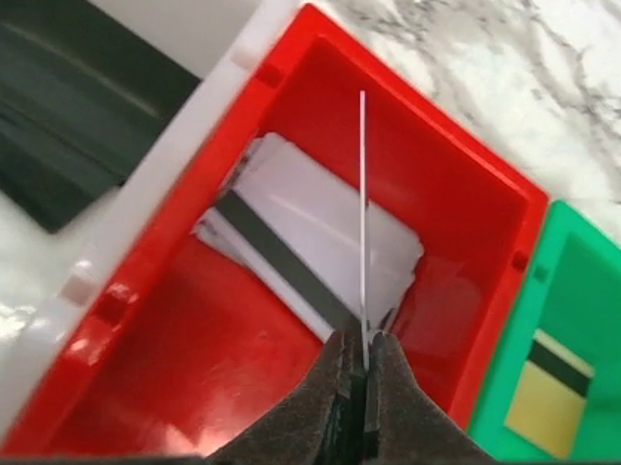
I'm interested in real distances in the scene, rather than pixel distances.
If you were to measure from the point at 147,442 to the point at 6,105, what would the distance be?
13.5 centimetres

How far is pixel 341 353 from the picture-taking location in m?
0.124

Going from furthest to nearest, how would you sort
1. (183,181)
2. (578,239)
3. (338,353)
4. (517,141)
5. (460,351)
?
(517,141) > (578,239) > (460,351) > (183,181) > (338,353)

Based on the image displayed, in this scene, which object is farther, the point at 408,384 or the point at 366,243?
the point at 366,243

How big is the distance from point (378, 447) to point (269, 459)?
0.53 inches

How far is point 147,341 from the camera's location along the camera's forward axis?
253 millimetres

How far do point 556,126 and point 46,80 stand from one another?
266 millimetres

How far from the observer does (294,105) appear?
10.39 inches

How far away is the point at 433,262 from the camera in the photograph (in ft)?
0.946

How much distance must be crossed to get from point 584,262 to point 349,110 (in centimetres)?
11.5

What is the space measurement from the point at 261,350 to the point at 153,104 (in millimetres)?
110

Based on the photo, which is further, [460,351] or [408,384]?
[460,351]

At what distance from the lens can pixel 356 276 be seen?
287 millimetres

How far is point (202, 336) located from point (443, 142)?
0.121m

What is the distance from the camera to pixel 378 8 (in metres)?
0.339

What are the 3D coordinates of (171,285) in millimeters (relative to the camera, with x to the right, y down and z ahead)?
(-54, 21, 262)

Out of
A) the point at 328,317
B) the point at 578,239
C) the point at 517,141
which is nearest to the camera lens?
the point at 578,239

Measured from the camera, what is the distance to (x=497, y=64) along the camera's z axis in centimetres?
36.1

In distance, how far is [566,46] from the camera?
387mm

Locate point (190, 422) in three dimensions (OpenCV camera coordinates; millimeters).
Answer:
(-45, 73, 251)

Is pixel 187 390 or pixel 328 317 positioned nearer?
pixel 187 390

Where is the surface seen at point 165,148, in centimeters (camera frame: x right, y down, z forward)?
(-4.2, -2.4, 19.8)

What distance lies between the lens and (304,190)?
28.8cm
